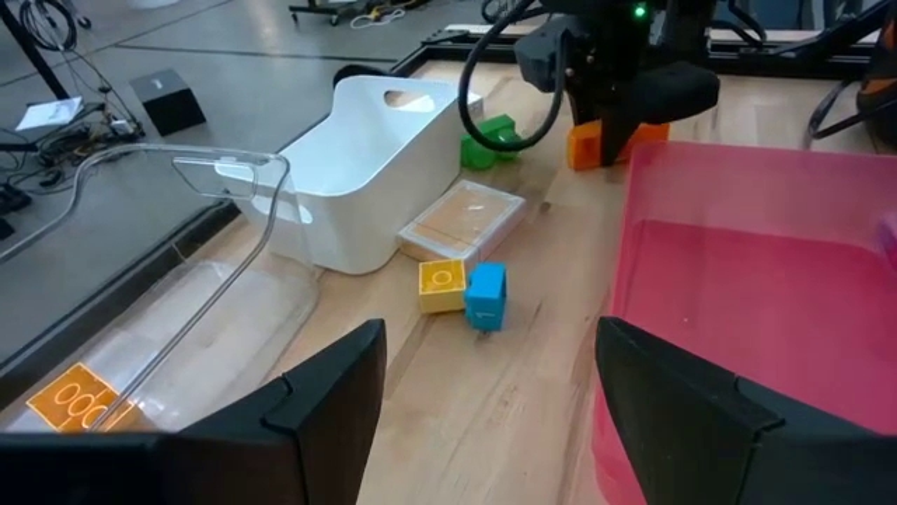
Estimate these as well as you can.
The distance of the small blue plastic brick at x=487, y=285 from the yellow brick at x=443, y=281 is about 3.7cm.
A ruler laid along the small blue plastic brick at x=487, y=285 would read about 4.4cm.
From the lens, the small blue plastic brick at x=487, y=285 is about 29.1cm away.
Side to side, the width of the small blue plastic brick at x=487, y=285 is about 2.6cm.
